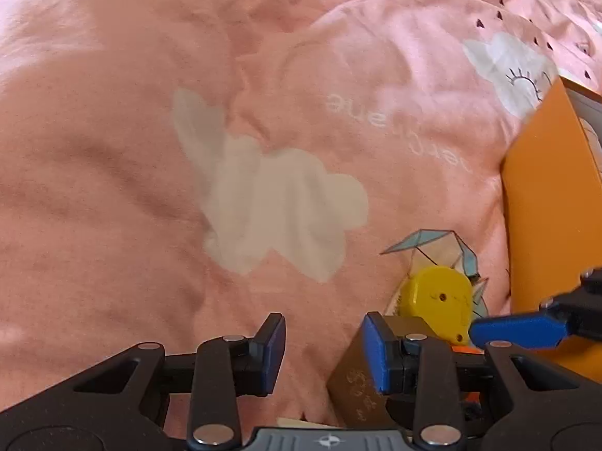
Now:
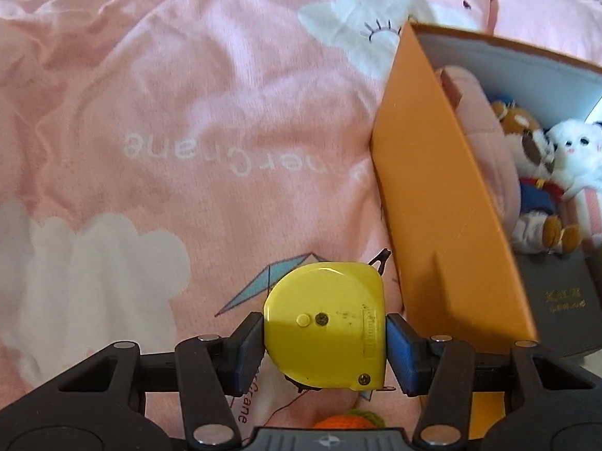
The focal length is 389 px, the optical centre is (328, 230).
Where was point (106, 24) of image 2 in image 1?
[300, 1]
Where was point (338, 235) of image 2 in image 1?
[474, 223]
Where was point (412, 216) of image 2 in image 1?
[536, 221]
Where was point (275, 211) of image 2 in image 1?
[435, 189]
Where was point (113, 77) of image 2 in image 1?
[315, 45]
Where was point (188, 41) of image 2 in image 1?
[376, 38]
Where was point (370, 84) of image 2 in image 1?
[510, 118]
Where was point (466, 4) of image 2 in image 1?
[586, 75]
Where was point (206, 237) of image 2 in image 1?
[384, 191]
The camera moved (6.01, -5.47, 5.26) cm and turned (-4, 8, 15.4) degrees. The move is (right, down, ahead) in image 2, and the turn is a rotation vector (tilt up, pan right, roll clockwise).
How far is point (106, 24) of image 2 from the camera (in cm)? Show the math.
In image 1: (300, 1)
Lens distortion: too large to triangulate
Depth by eye ≈ 27.0 cm
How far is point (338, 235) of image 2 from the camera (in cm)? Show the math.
In image 1: (474, 223)
Lens distortion: too large to triangulate
Depth by eye ≈ 24.8 cm
